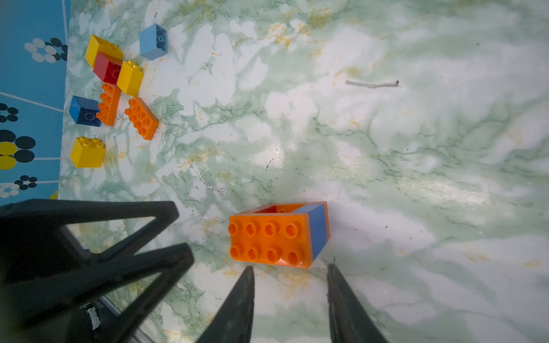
Question: Judging by the picture, is the gripper right of the yellow brick seen at (x=88, y=149) or left of it?
Answer: right

Question: Is the gap between the gripper fingertips and the tall red plastic brick seen at (x=107, y=66) larger than 600 millimetres, measured in a straight line?
Answer: no

Question: To head to the yellow brick seen at (x=88, y=149), should the tall red plastic brick seen at (x=107, y=66) move down or up in the image?
Answer: down

Question: Is the blue plastic brick seen at (x=153, y=36) within the 100 millimetres mark from the gripper's fingertips when measured in a straight line?
Answer: no

Question: would the gripper's fingertips end up beyond the yellow brick seen at (x=88, y=149) after going 400 millimetres forward?
Answer: yes

